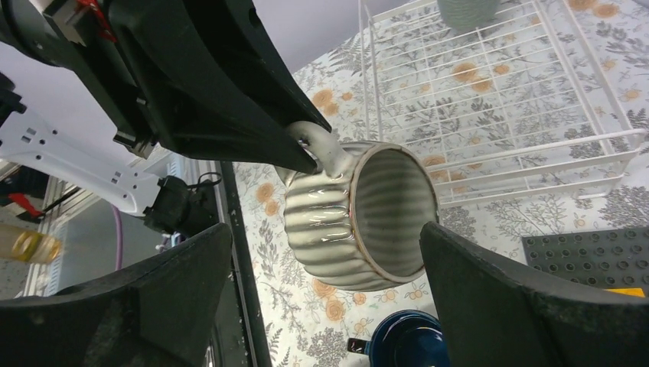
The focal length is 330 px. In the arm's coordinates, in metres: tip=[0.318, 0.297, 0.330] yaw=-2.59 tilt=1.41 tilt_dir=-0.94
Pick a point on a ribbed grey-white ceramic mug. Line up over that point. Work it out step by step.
Ribbed grey-white ceramic mug: at (375, 183)
Going straight down, the gripper lands at: (354, 251)
Error right in the image: about 0.004 m
Error up in the image: about 0.062 m
Image right, in the arm's axes = (cos(yaw), sin(yaw)) = (cos(-2.59), sin(-2.59)) = (-0.852, -0.524)
Image up, in the arm's axes = (-sin(yaw), cos(yaw)) = (0.524, -0.852)
Move = error right * image right + error up * image up = 0.004 * (-0.852, -0.524) + 0.062 * (0.524, -0.852) = (0.029, -0.055) m
Target = tip + move = (0.318, 0.297) + (0.029, -0.055) = (0.347, 0.242) m
Length of the move = sqrt(0.029^2 + (-0.055)^2) = 0.062 m
Lined up before the move (within 0.02 m)? 0.062 >= 0.02, so no
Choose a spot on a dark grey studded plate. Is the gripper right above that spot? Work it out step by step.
Dark grey studded plate: at (598, 259)
Going straight down, the gripper lands at: (354, 251)
Error right in the image: about 0.184 m
Error up in the image: about 0.051 m (measured in the arm's xy plane; from this camera angle, the point appears below the landing spot)
Image right, in the arm's axes = (cos(yaw), sin(yaw)) = (cos(-2.59), sin(-2.59)) = (-0.852, -0.524)
Image up, in the arm's axes = (-sin(yaw), cos(yaw)) = (0.524, -0.852)
Move = error right * image right + error up * image up = 0.184 * (-0.852, -0.524) + 0.051 * (0.524, -0.852) = (-0.130, -0.140) m
Target = tip + move = (0.318, 0.297) + (-0.130, -0.140) = (0.188, 0.157) m
Length of the move = sqrt((-0.130)^2 + (-0.140)^2) = 0.191 m
Lined up (within 0.02 m)? 0.191 >= 0.02, so no
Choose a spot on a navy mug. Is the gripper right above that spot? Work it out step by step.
Navy mug: at (406, 343)
Going straight down, the gripper lands at: (354, 251)
Error right in the image: about -0.037 m (measured in the arm's xy plane; from this camera angle, the point appears right of the landing spot)
Error up in the image: about -0.026 m
Image right, in the arm's axes = (cos(yaw), sin(yaw)) = (cos(-2.59), sin(-2.59)) = (-0.852, -0.524)
Image up, in the arm's axes = (-sin(yaw), cos(yaw)) = (0.524, -0.852)
Move = error right * image right + error up * image up = -0.037 * (-0.852, -0.524) + (-0.026) * (0.524, -0.852) = (0.018, 0.042) m
Target = tip + move = (0.318, 0.297) + (0.018, 0.042) = (0.336, 0.339) m
Length of the move = sqrt(0.018^2 + 0.042^2) = 0.046 m
Lined up (within 0.02 m)? 0.046 >= 0.02, so no
